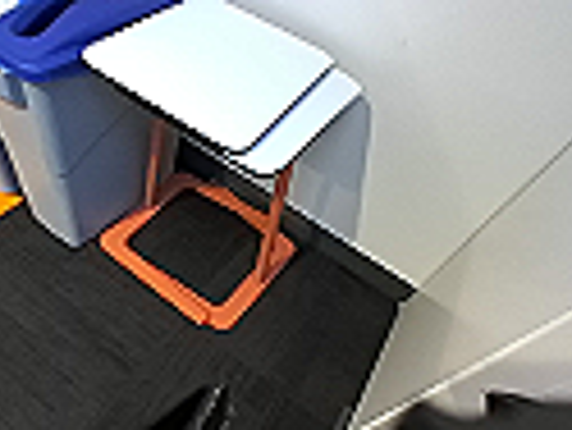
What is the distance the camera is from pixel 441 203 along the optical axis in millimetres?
1147

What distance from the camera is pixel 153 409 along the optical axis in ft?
3.228

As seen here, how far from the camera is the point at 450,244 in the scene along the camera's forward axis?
3.985 feet

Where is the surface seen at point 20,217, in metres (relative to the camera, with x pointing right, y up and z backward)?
(-0.796, -0.007, -1.211)

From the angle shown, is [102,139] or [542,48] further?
[102,139]

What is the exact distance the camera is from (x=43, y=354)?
3.232 ft

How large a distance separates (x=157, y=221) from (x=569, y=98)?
3.676ft

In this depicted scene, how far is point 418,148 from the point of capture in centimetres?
108.8

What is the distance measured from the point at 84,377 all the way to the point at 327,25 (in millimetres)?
1040

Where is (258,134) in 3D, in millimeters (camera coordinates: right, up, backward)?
(-51, 147, -759)

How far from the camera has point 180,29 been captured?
899mm

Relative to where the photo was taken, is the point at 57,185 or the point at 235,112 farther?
the point at 57,185

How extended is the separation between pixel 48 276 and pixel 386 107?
101.6 centimetres

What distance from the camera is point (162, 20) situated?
0.903 meters

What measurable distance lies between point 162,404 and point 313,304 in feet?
1.728

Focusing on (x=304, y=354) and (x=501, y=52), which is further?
(x=304, y=354)

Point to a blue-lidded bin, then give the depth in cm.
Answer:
(20, 98), 84.0 cm

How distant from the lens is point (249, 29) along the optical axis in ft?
3.134
